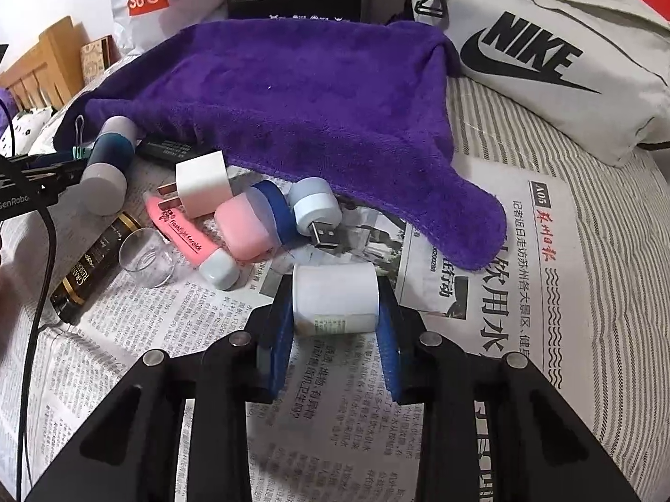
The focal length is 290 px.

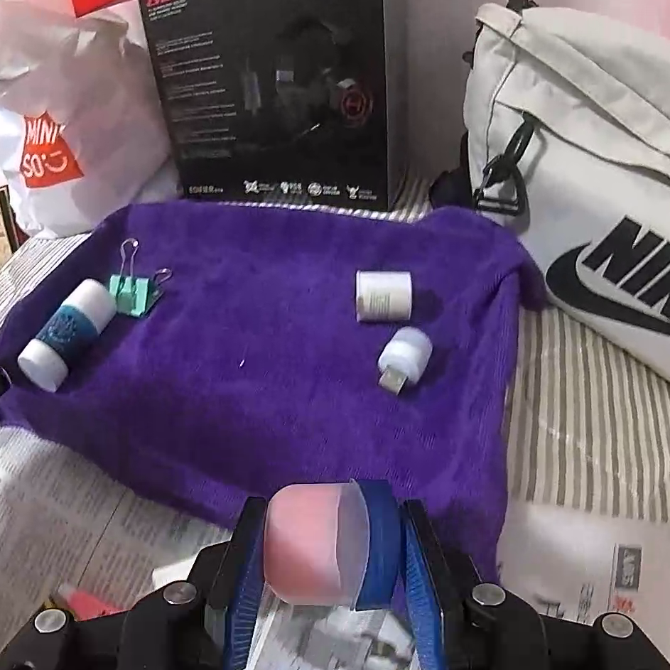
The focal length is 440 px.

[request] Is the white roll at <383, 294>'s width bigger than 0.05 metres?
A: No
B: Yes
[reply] A
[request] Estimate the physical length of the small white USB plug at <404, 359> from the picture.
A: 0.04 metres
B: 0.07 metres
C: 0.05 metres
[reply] A
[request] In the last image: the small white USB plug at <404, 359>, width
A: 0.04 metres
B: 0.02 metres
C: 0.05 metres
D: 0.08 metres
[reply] B
